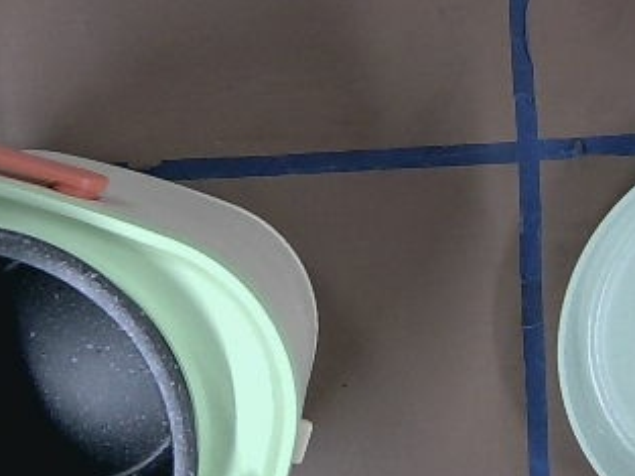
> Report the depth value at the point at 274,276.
0.351 m.
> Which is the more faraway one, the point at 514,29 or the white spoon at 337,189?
Not visible.
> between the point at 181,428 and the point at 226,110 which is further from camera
The point at 226,110.
